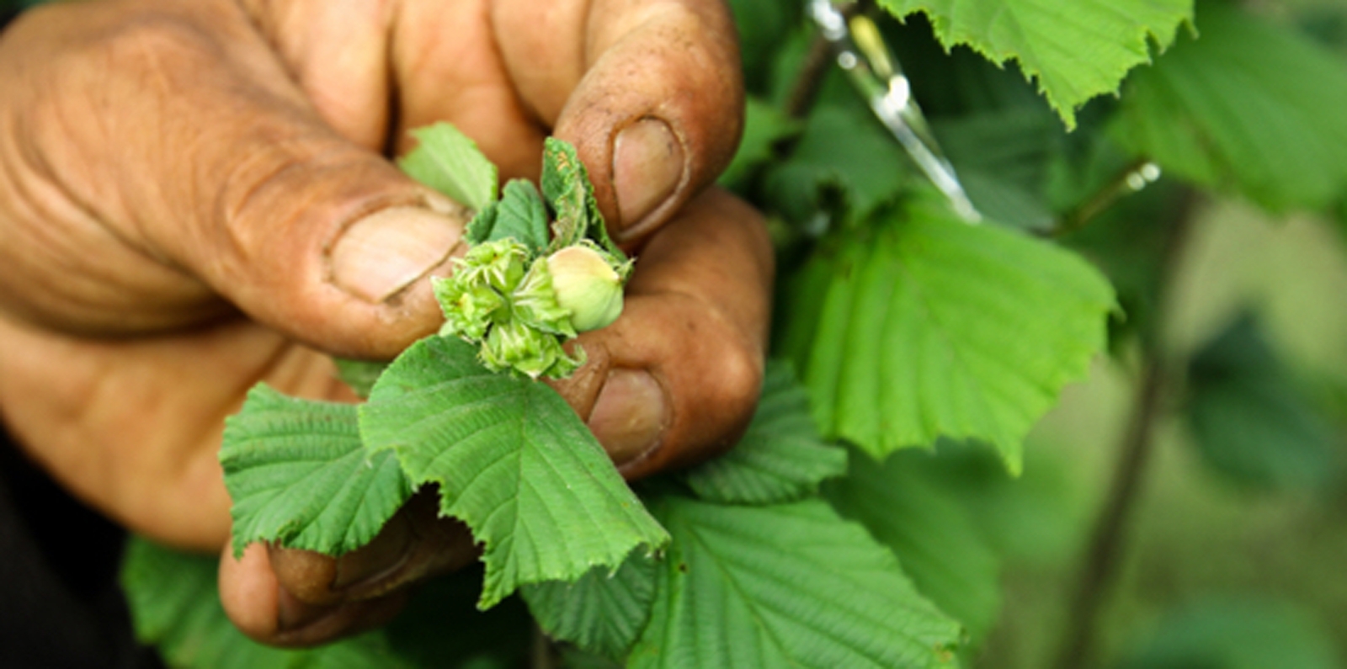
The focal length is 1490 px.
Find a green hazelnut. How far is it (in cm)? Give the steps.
Location: (586, 285)
Endpoints: (567, 246), (606, 325)
Span in pixels = √((606 − 567)² + (325 − 246)²) = 88 px
Real span ≈ 1.1 cm
Depth = focal length × real span / span in pixels = 1490 × 1.1 / 88 = 18.6 cm
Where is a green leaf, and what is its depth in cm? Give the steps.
Location: (943, 331)
Endpoints: (781, 345), (1104, 318)
Span in pixels = √((1104 − 781)² + (345 − 318)²) = 324 px
Real span ≈ 5.8 cm
Depth = focal length × real span / span in pixels = 1490 × 5.8 / 324 = 26.7 cm
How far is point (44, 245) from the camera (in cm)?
29.1
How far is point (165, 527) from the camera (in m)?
0.316
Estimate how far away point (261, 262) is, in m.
0.232
